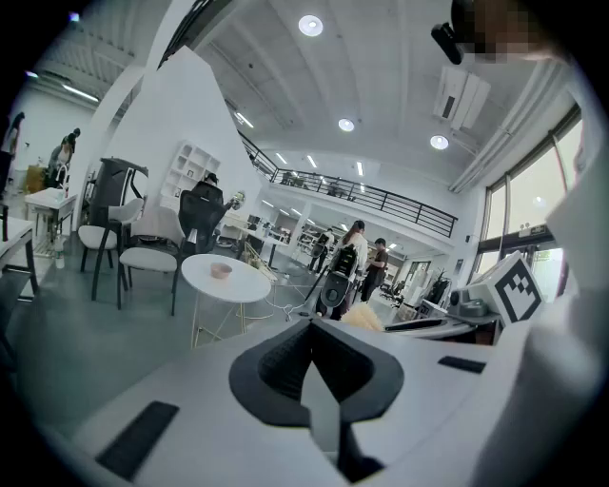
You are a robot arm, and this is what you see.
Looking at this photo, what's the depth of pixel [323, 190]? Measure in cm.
535.0 centimetres.
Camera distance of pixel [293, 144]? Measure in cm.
511.0 centimetres.
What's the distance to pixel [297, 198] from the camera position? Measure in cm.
547.2 centimetres.
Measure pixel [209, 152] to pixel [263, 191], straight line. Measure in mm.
3447 millimetres.
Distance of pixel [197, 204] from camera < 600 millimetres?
No.
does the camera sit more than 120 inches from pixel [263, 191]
Yes.
